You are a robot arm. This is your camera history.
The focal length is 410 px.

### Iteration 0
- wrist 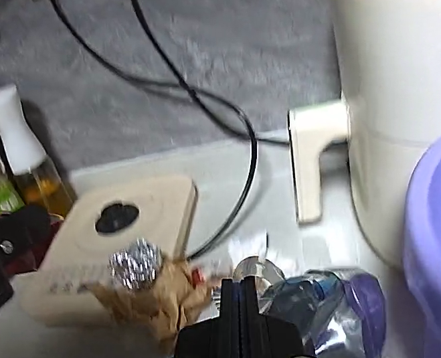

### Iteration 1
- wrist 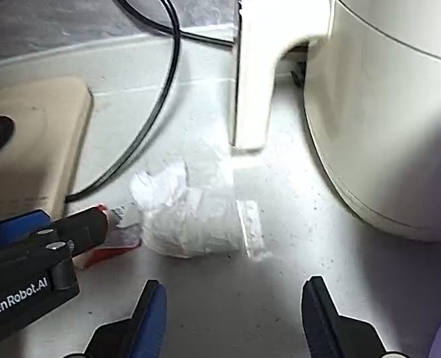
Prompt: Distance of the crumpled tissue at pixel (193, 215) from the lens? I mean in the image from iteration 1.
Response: 278 millimeters

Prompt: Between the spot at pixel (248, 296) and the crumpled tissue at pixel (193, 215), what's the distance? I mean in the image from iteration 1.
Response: 70 millimeters

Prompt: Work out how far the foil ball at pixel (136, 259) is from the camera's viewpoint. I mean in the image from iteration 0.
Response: 348 millimeters

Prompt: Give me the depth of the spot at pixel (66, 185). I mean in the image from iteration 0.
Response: 569 millimeters

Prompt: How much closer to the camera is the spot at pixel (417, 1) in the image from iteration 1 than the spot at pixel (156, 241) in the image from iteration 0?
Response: 278 millimeters

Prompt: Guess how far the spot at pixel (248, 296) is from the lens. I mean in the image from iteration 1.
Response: 236 millimeters

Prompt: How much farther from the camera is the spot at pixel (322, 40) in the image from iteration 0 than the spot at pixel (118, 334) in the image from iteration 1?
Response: 347 millimeters

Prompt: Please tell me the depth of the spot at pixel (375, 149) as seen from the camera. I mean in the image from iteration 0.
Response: 288 millimeters

